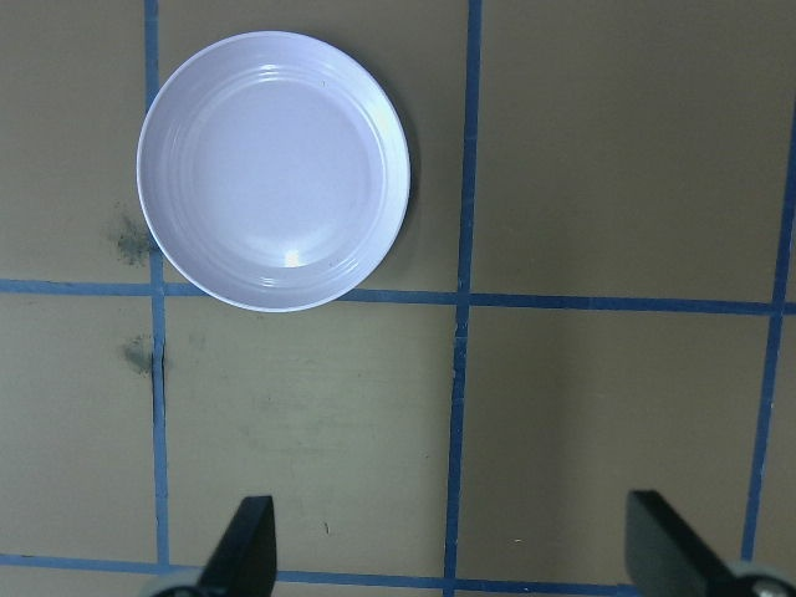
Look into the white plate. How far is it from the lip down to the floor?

0.9 in.

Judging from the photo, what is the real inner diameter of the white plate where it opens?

7.4 in.

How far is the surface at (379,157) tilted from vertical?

64°.

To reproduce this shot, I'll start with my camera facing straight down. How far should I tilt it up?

8°.

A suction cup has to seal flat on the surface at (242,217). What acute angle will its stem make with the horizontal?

88°.

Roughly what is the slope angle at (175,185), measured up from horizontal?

32°.

